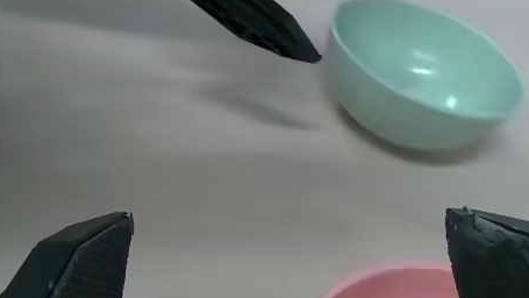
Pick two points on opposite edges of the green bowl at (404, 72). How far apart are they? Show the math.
Real size ≈ 11.1 cm
Endpoints: (331, 39), (507, 118)
Apparent size = √((507 − 331)² + (118 − 39)²) = 193 px
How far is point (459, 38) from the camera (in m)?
0.325
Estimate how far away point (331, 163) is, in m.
0.276
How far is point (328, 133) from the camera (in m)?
0.293
